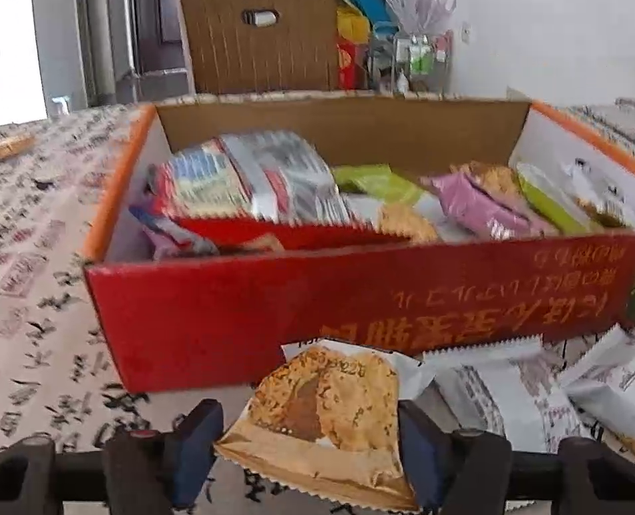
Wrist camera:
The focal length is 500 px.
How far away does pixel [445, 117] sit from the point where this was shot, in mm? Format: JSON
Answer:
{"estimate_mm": 397}
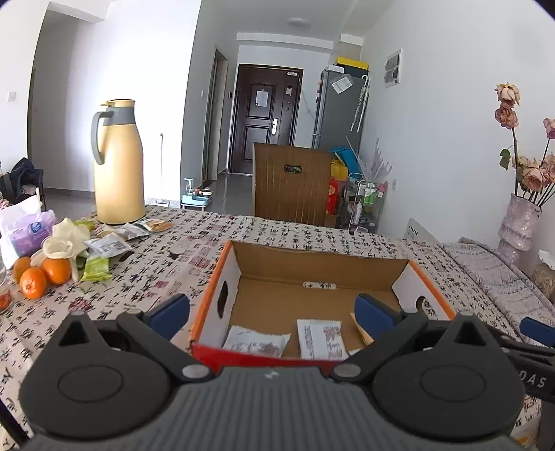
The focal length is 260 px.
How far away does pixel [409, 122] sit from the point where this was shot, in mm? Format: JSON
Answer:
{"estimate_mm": 1605}
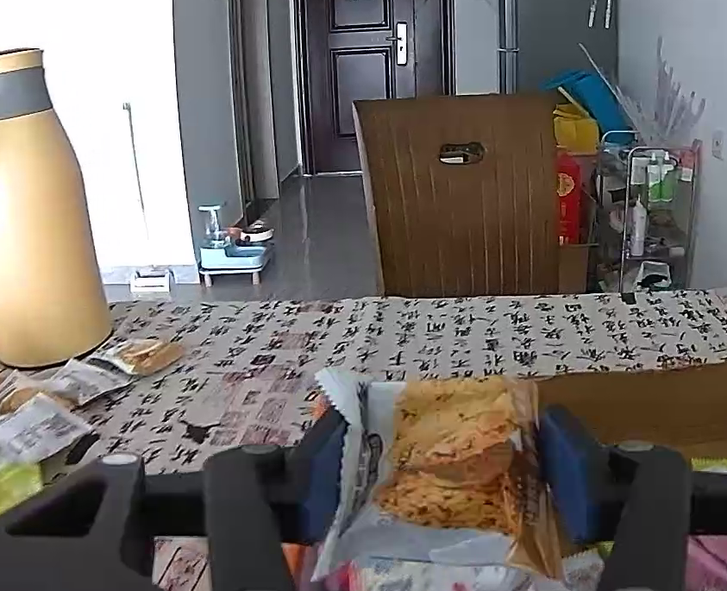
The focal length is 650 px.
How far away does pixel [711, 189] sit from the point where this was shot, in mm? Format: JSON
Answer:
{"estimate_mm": 1797}
